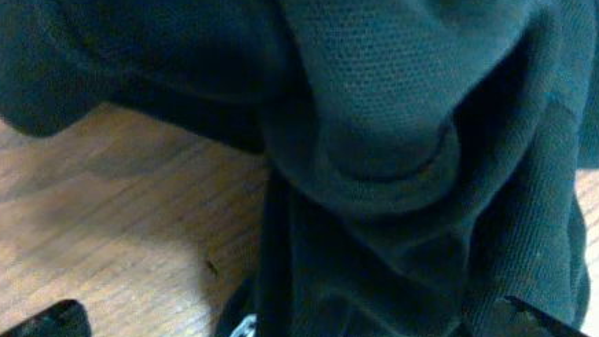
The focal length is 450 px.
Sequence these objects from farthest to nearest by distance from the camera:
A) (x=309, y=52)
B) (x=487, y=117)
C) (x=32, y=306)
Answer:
(x=32, y=306), (x=487, y=117), (x=309, y=52)

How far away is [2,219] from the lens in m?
0.14

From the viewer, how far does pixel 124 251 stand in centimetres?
14.1

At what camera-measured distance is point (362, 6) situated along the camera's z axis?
0.07 metres

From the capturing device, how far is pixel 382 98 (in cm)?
6.9

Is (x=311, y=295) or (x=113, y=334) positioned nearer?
(x=311, y=295)

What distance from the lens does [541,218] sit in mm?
101

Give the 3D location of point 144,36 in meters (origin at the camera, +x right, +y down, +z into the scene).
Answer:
(-0.026, -0.022, 0.073)

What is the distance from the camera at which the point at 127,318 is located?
14.2 cm

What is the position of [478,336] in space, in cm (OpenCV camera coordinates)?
(4.1, 3.8, 10.2)

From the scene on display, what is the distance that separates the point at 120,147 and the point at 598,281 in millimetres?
166

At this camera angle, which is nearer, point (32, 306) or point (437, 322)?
point (437, 322)

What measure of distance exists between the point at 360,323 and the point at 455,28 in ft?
0.23

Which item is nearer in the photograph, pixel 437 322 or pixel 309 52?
pixel 309 52

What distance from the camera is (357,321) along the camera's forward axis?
10.8 cm

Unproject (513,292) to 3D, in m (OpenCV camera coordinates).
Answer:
(0.048, 0.028, 0.102)

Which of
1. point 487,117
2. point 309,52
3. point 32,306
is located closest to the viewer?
point 309,52

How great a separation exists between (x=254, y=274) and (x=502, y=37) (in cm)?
10.2

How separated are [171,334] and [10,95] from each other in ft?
0.28

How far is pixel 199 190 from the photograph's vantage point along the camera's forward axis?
142 mm

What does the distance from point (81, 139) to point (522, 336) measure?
129 millimetres

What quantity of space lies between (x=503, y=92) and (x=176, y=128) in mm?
94

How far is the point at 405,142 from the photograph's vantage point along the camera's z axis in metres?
0.07
